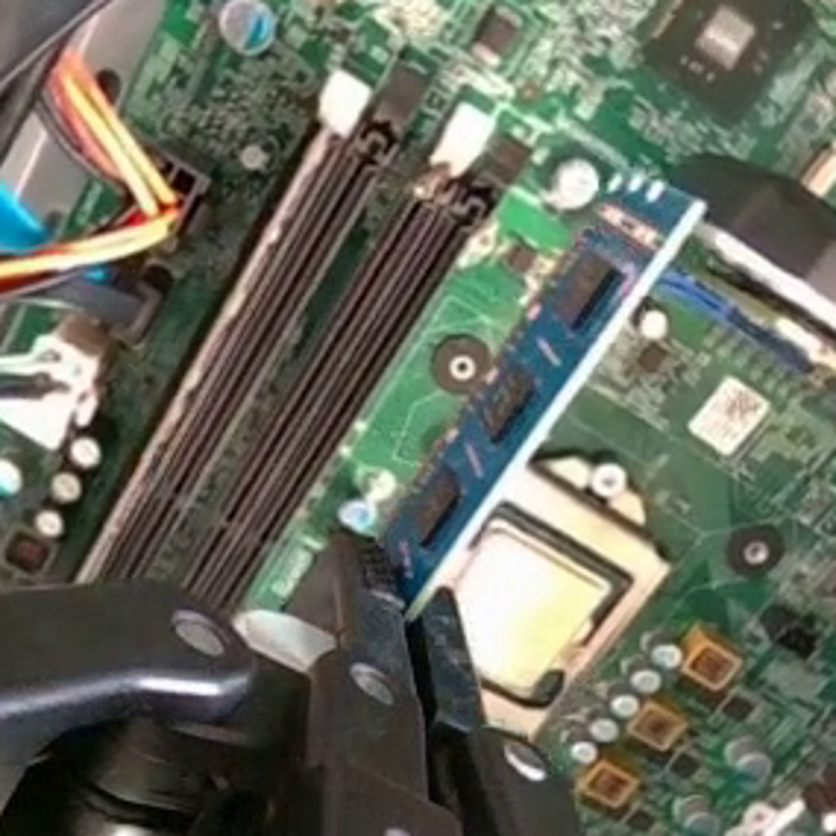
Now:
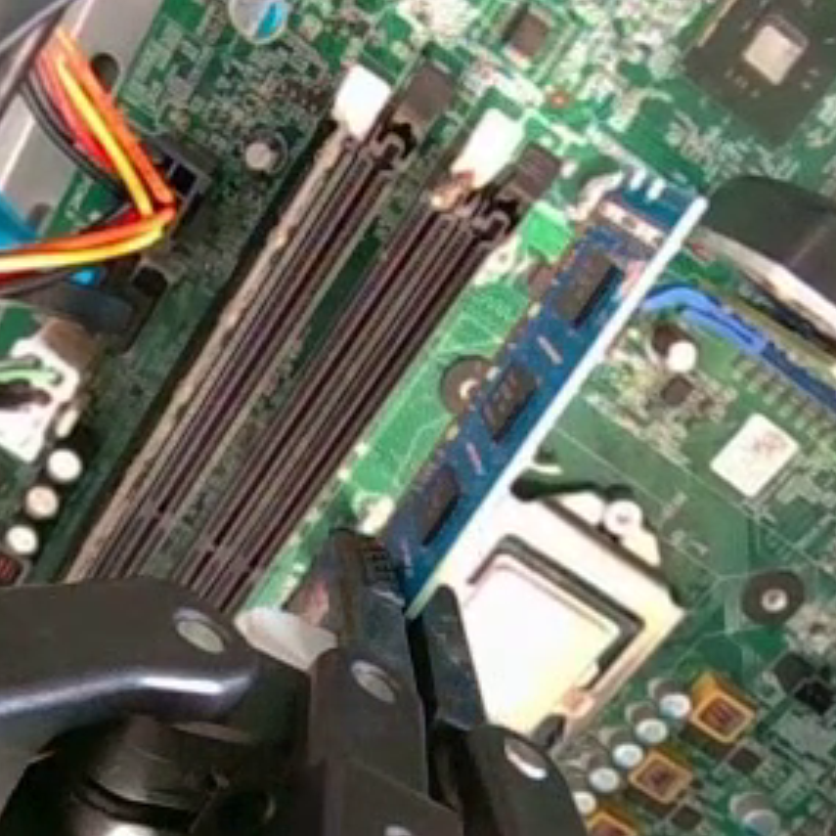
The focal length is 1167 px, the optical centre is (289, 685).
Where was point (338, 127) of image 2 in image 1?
[323, 127]
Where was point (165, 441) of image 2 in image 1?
[178, 425]
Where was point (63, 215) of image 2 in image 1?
[75, 220]
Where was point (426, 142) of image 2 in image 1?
[407, 137]
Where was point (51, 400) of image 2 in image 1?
[71, 390]
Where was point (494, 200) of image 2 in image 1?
[470, 187]
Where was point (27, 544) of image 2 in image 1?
[54, 527]
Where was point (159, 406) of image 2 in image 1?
[171, 392]
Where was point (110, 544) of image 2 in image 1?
[130, 525]
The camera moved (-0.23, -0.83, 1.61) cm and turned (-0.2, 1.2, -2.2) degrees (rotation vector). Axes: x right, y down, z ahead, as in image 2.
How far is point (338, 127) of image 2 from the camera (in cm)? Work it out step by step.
In image 1: (323, 127)
Lens distortion: small
With the camera's turn undone = (323, 127) rotated by (0.2, -1.2, 2.2) degrees = (320, 124)
Shift in x = 320 - 338 = -18 px
Pixels from centre = 320 - 289 = 31 px
Depth = (focal length · move right - pixels from centre · move ahead) / shift = (1167 · (-0.23) - 31 · 1.61) / (-18) = (-268.41 - 49.91) / (-18) = -318.32 / (-18) = 17.7 cm
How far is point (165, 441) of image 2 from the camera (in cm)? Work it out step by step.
In image 1: (178, 425)
Lens distortion: small
With the camera's turn undone = (178, 425) rotated by (0.2, -1.2, 2.2) degrees = (163, 416)
Shift in y = 416 - 441 = -25 px
Pixels from centre = 416 - 685 = -269 px
Depth = (focal length · move down - pixels from centre · move ahead) / shift = (1167 · (-0.83) - (-269) · 1.61) / (-25) = (-968.61 - (-433.09)) / (-25) = -535.52 / (-25) = 21.4 cm
